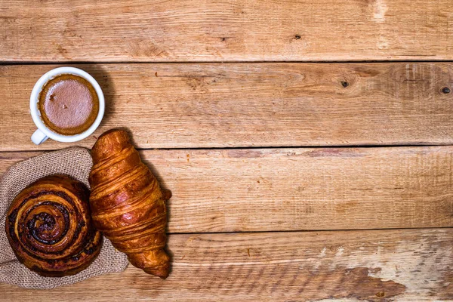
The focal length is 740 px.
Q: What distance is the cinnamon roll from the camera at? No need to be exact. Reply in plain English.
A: It's about 72 centimetres away.
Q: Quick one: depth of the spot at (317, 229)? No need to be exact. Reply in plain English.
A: About 80 centimetres from the camera.
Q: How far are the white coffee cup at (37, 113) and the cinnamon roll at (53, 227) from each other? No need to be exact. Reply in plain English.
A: 11 centimetres
